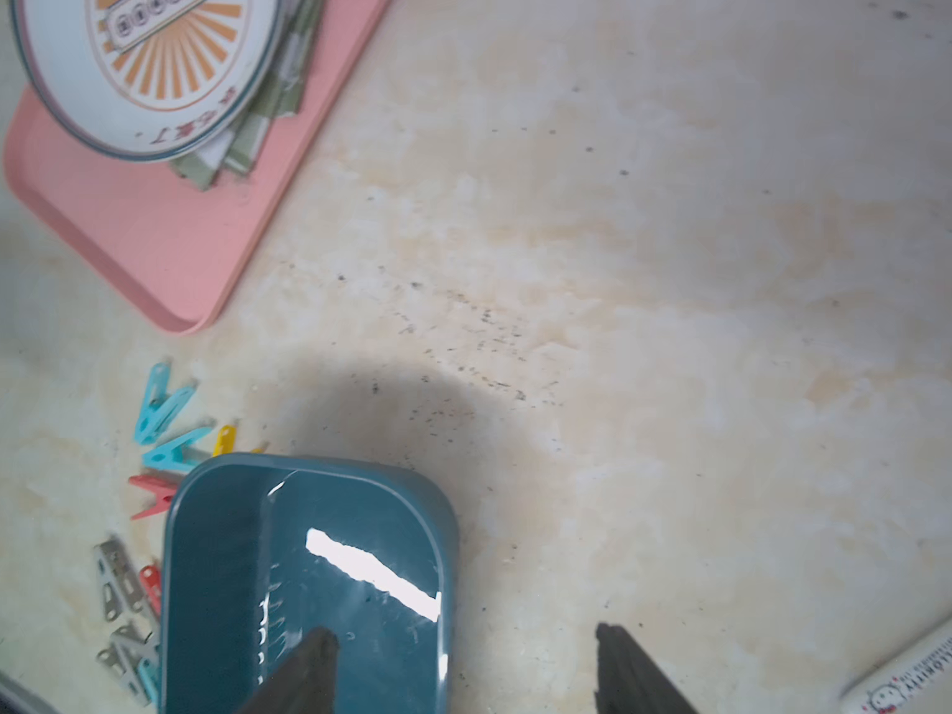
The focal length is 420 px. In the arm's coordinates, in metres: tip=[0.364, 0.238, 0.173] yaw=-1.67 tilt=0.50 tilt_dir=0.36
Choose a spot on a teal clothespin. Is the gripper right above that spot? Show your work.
Teal clothespin: at (163, 459)
Spot straight below the gripper: (536, 474)
Offset right in the image ≈ -0.270 m
Offset up in the image ≈ -0.005 m (measured in the arm's xy plane; from this camera angle, the point appears above the landing spot)
Image right, in the arm's axes = (cos(yaw), sin(yaw)) = (cos(-1.67), sin(-1.67)) = (-0.099, -0.995)
Image up, in the arm's axes = (-sin(yaw), cos(yaw)) = (0.995, -0.099)
Move = offset right × image right + offset up × image up = -0.270 × (-0.099, -0.995) + (-0.005) × (0.995, -0.099) = (0.022, 0.269) m
New position = tip + move = (0.364, 0.238) + (0.022, 0.269) = (0.386, 0.507) m
Length of the move = √(0.022² + 0.269²) = 0.270 m
Lined up (within 0.02 m)? 0.270 ≥ 0.02, so no
